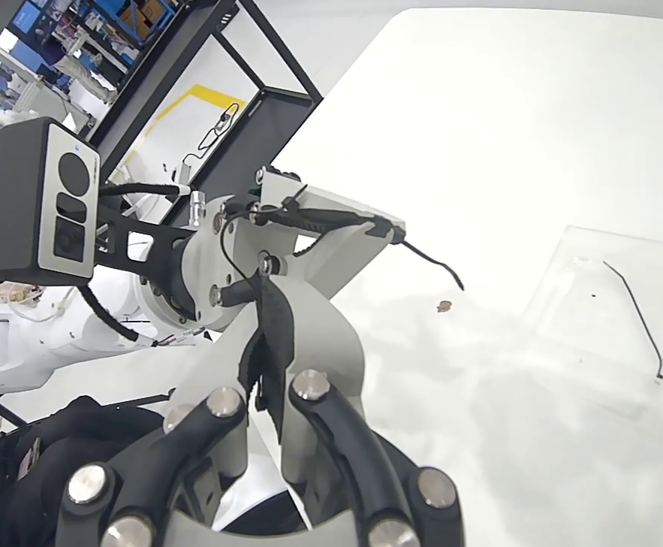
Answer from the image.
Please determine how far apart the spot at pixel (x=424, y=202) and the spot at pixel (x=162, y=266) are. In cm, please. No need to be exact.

31

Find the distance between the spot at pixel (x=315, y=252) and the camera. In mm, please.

136

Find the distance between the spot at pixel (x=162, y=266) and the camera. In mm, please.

219

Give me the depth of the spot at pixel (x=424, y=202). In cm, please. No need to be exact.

44

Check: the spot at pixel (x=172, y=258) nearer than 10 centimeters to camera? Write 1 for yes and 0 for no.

0

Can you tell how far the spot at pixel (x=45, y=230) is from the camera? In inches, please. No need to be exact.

5

